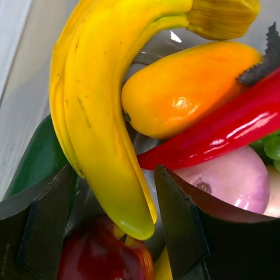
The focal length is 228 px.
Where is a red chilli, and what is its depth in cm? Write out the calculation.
Position in the image: (233, 122)
Edges: (222, 107), (245, 145)
Apparent size = √((245 − 222)² + (145 − 107)²) = 44 px
Actual size ≈ 2.7 cm
Depth = focal length × actual size / apparent size = 228 × 2.7 / 44 = 14.0 cm
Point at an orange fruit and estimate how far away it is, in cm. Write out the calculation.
Position in the image: (187, 88)
Edges: (130, 117), (254, 49)
Apparent size = √((254 − 130)² + (117 − 49)²) = 141 px
Actual size ≈ 9.8 cm
Depth = focal length × actual size / apparent size = 228 × 9.8 / 141 = 15.8 cm
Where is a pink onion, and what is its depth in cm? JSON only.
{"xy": [228, 177], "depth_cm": 15.4}
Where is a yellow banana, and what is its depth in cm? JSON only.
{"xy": [97, 116], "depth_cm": 12.7}
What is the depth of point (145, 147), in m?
0.198
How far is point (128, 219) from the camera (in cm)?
13.8
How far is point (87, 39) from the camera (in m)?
0.124
